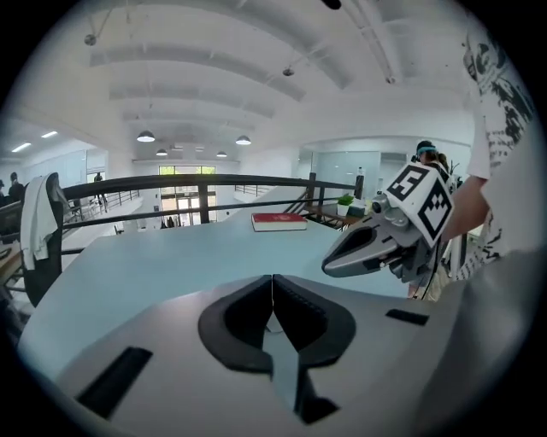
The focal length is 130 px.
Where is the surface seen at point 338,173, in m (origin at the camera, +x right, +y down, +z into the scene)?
(2.725, -1.701, 4.928)

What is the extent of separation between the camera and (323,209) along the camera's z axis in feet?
4.476

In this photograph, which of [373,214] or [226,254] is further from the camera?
[226,254]

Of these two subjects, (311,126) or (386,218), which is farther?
(311,126)

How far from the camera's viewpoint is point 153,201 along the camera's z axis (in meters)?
4.658

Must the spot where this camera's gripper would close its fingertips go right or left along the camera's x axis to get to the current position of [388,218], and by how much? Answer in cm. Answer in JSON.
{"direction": "right", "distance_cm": 13.8}

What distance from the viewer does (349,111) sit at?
2.561m

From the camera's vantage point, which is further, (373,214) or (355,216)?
(355,216)

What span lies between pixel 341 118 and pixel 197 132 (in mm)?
5550

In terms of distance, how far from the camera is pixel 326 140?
3290 mm

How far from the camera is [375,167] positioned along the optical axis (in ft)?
12.344

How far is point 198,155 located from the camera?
5319 mm

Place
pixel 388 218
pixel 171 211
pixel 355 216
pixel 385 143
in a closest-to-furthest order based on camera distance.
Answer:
pixel 388 218
pixel 171 211
pixel 355 216
pixel 385 143

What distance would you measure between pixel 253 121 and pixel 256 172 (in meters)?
2.308

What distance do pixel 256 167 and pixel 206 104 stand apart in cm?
337.3

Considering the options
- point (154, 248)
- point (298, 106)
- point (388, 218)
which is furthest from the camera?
point (298, 106)

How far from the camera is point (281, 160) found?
4881mm

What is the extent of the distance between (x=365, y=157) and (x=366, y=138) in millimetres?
1805

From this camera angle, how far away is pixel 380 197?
148 mm

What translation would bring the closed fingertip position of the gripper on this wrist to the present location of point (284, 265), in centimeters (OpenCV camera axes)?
(2.7, 10.5, 26.7)

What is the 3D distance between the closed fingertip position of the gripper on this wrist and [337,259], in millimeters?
97

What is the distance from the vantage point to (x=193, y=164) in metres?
5.363

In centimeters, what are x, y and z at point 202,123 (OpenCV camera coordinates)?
(-280.0, -361.4, 409.9)

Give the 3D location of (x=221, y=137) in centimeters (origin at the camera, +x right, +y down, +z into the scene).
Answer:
(-244.5, -367.2, 541.5)

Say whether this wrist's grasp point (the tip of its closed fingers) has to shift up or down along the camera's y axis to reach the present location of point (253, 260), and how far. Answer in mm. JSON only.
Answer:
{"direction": "down", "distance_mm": 95}

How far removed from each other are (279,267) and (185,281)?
0.261 meters

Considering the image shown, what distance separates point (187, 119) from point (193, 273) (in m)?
5.822
